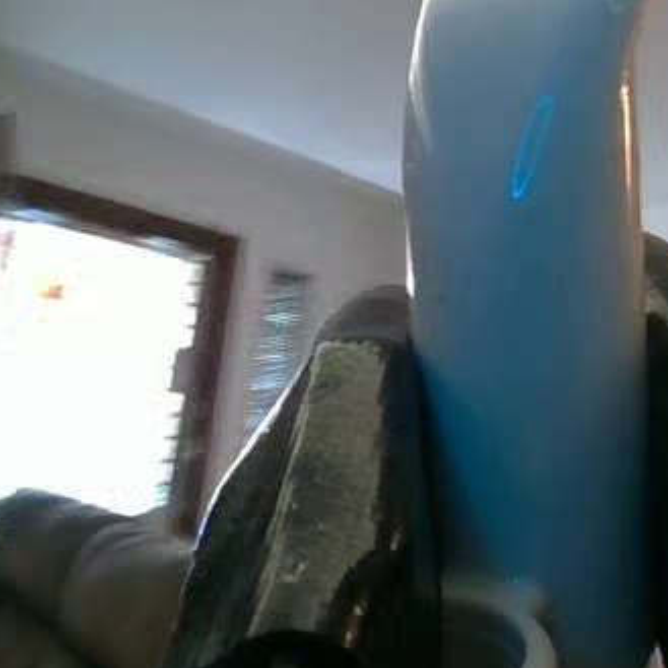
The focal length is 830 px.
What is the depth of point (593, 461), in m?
0.066
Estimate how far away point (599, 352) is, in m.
0.065
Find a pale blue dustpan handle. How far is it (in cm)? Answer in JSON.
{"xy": [539, 242], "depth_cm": 6.4}
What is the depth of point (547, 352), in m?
0.065
